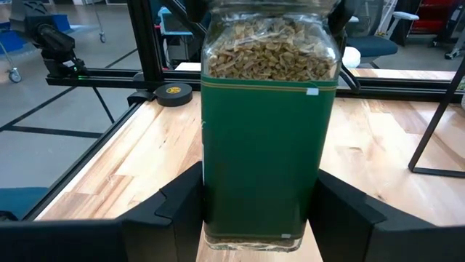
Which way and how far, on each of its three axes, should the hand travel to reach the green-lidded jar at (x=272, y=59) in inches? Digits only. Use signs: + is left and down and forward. (0.0, -2.0, -1.1)
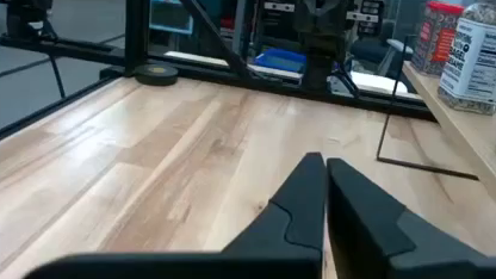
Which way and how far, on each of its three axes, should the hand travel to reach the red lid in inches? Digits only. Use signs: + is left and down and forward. (-6.5, -0.3, 13.5)
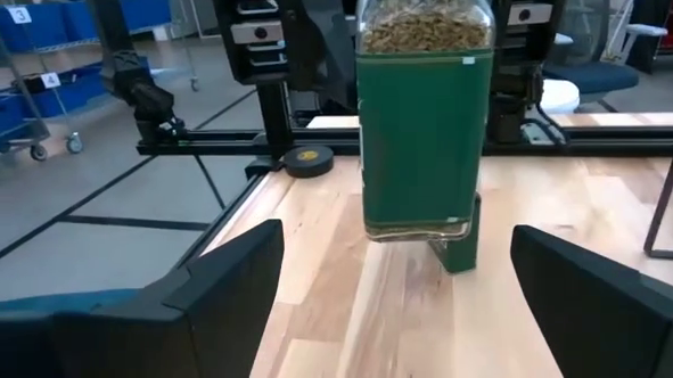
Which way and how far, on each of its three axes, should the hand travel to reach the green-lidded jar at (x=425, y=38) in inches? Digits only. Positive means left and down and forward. (-0.3, -2.2, 0.8)
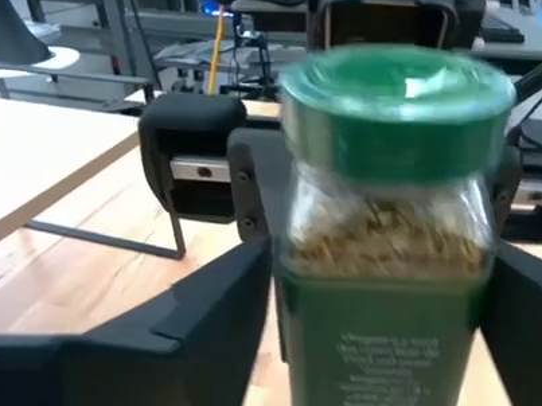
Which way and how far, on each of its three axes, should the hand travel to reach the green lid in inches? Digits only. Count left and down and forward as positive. (0.0, -1.7, -1.2)
